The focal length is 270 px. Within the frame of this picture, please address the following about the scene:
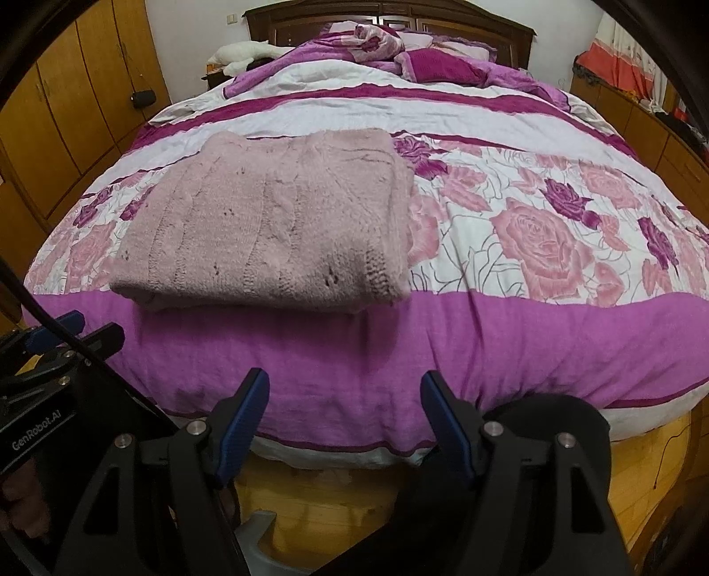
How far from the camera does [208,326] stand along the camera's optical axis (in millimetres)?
204

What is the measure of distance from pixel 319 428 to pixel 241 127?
47.7 centimetres

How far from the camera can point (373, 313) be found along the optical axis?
193 mm

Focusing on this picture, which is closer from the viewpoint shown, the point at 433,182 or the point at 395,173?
the point at 395,173

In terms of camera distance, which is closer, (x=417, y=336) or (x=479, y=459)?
(x=479, y=459)

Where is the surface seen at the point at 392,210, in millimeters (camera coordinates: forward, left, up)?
(167, -33, 60)

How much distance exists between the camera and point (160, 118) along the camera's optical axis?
533 mm

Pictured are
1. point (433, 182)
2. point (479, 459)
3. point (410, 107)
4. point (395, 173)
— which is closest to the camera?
point (479, 459)

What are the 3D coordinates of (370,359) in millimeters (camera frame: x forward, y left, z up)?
(186, -20, -39)

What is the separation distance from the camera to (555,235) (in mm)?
201

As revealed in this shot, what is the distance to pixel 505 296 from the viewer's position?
0.18 meters

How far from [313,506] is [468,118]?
2.828 feet

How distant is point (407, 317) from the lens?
0.19 metres

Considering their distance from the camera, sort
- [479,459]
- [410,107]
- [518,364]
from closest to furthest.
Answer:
[479,459]
[518,364]
[410,107]

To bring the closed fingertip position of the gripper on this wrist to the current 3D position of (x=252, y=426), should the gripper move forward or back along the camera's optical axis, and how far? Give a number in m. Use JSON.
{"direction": "back", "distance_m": 0.039}

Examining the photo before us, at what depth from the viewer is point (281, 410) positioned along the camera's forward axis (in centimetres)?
19.4

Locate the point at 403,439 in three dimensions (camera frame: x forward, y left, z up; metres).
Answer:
(0.188, -0.047, -0.105)

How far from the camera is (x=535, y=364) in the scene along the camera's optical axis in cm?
16.6

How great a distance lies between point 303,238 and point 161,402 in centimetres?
20.7

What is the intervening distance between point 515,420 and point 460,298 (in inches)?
3.87

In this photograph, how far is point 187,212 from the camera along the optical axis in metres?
0.18

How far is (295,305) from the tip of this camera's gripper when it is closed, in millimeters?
55

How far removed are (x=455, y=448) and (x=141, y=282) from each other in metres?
0.22

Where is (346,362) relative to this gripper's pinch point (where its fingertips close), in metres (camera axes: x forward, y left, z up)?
(0.059, -0.002, -0.005)

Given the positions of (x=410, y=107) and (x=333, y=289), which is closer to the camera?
(x=333, y=289)

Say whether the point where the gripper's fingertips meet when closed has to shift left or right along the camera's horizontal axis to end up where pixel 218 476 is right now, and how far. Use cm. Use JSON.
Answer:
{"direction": "left", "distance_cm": 3.5}

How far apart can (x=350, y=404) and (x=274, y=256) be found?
11.4cm
